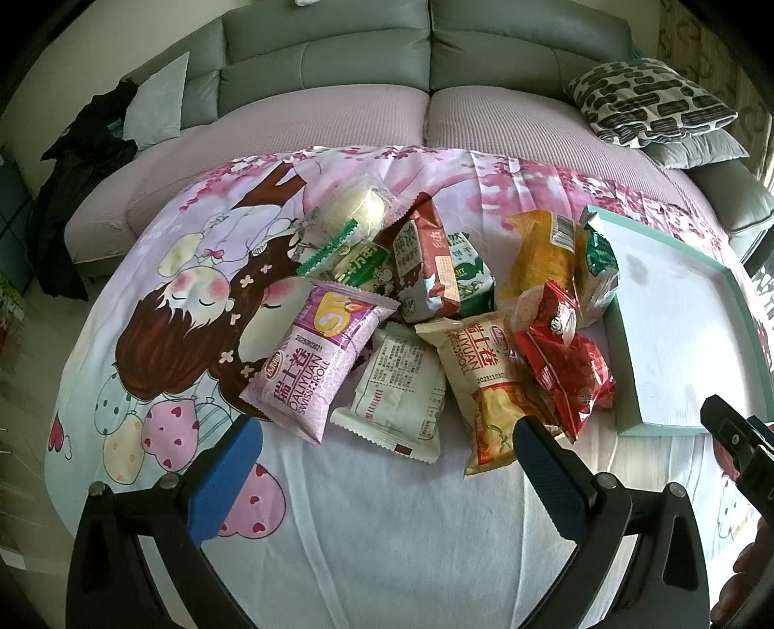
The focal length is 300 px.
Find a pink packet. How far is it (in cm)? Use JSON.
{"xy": [296, 383], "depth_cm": 16.4}
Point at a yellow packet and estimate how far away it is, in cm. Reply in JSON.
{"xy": [490, 389], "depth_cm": 14.8}
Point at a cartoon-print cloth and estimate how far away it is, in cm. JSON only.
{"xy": [399, 542], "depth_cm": 14.0}
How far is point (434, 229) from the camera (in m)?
0.189
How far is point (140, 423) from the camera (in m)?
0.175
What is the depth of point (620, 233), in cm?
24.5
